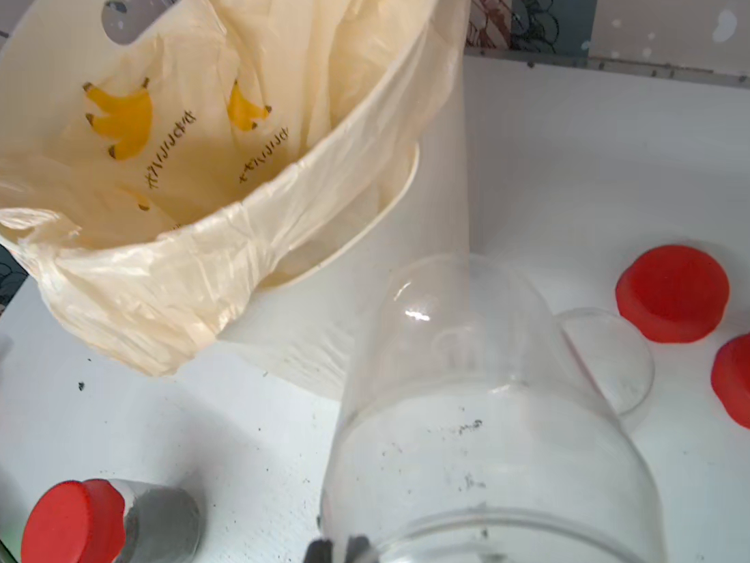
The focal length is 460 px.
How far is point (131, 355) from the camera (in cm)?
20.0
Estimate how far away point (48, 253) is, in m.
0.174
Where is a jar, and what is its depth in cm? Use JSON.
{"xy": [108, 532], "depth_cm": 32.7}
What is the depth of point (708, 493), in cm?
32.0
